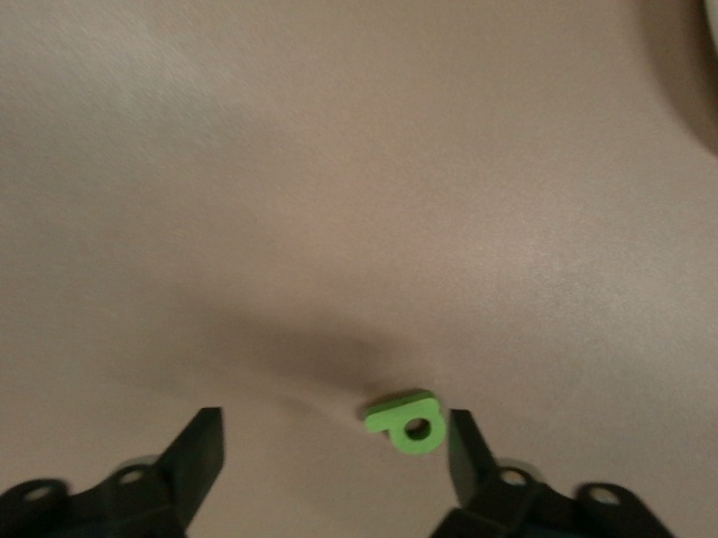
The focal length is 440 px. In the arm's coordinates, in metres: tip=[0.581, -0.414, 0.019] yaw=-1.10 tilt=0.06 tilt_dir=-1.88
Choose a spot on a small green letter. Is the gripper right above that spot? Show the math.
Small green letter: at (389, 417)
Spot straight below the gripper: (336, 410)
Error right in the image ~ 0.022 m
Error up in the image ~ 0.000 m
Image right, in the arm's axes = (cos(yaw), sin(yaw)) = (cos(-1.10), sin(-1.10)) = (0.454, -0.891)
Image up, in the arm's axes = (-sin(yaw), cos(yaw)) = (0.891, 0.454)
Move = error right * image right + error up * image up = 0.022 * (0.454, -0.891) + 0.000 * (0.891, 0.454) = (0.010, -0.020) m
Goal = tip + move = (0.581, -0.414) + (0.010, -0.020) = (0.591, -0.434) m
Length of the move = sqrt(0.010**2 + (-0.020)**2) = 0.022 m
Lined up (within 0.02 m)? 0.022 >= 0.02, so no
